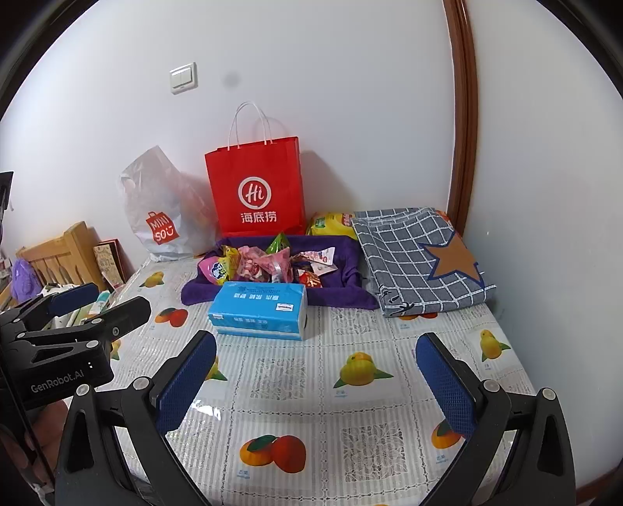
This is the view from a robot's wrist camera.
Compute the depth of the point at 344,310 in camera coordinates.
About 42.9 centimeters.
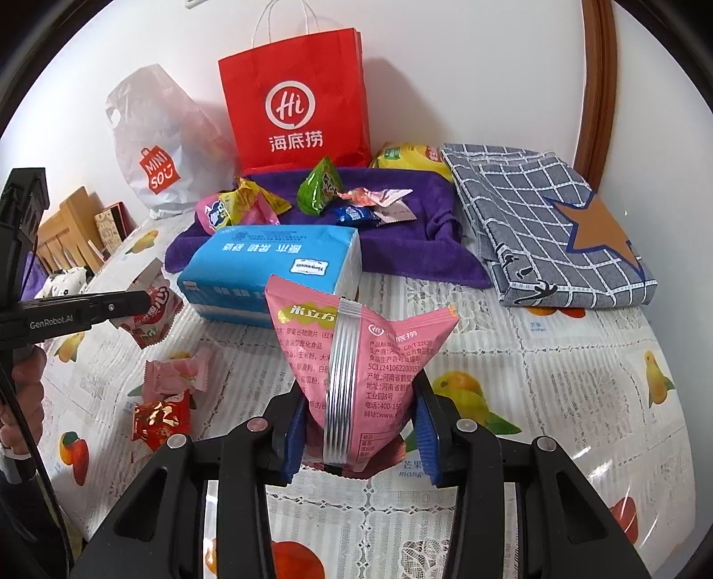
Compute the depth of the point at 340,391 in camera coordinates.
About 8.6 centimeters.
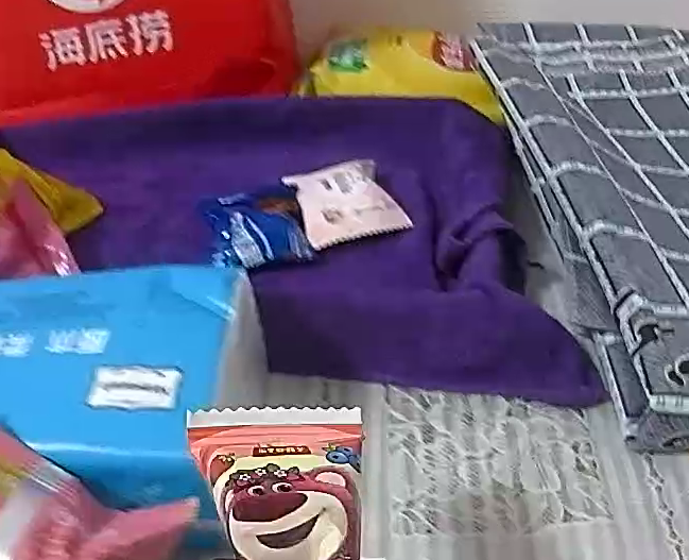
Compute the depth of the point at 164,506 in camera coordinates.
About 16.0 centimeters.
